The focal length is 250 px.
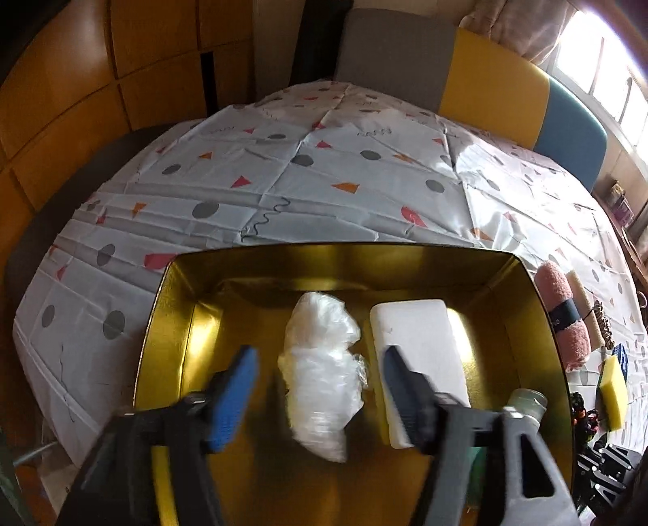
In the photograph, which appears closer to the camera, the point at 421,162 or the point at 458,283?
the point at 458,283

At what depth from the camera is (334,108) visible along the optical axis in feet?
1.376

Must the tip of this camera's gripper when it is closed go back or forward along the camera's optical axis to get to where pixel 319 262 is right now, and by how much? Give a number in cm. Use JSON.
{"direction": "forward", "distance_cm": 3.7}

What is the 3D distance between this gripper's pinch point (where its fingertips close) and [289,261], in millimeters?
64

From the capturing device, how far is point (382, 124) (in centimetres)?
37.0

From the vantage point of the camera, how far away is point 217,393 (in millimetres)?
78

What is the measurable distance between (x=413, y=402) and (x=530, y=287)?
16.0cm

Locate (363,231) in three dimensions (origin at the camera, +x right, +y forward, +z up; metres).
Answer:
(0.042, 0.226, 0.048)

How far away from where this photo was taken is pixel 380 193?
0.868ft

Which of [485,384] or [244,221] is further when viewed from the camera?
[244,221]

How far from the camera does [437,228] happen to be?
0.238m

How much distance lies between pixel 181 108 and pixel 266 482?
1.026 m

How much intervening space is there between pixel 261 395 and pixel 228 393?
7.7 centimetres

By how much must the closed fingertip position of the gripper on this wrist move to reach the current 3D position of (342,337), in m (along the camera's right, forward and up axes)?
(0.013, 0.001, 0.005)

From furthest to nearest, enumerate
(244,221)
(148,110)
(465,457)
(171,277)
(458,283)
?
1. (148,110)
2. (244,221)
3. (458,283)
4. (171,277)
5. (465,457)

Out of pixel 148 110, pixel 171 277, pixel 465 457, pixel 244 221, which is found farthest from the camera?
pixel 148 110

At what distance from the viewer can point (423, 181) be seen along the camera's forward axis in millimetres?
290

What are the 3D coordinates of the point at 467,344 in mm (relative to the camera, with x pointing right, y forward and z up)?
(121, 172, -50)

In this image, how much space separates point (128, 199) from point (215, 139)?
0.173 metres

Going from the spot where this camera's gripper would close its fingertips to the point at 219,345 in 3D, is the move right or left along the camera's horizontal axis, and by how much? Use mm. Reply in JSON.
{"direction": "left", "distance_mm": 71}

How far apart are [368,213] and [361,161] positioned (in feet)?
0.366

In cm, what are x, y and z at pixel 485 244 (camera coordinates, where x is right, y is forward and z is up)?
(18.9, 23.5, 4.4)

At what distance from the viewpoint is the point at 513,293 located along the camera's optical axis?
0.542 feet

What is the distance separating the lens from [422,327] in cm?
15.3

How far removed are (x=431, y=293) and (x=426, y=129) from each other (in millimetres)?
385

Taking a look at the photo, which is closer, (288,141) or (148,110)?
(288,141)

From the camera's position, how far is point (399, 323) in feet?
0.503
